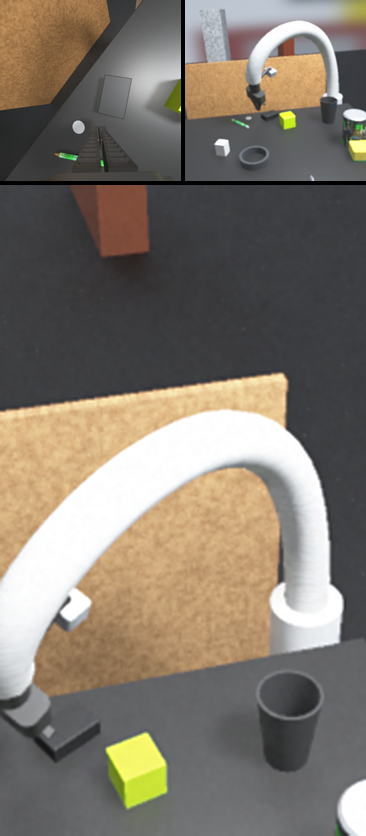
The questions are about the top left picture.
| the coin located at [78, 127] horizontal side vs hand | Left. |
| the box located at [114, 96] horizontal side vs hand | Right. |
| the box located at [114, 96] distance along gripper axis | 3.4 cm. |
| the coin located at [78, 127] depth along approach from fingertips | 5.4 cm. |
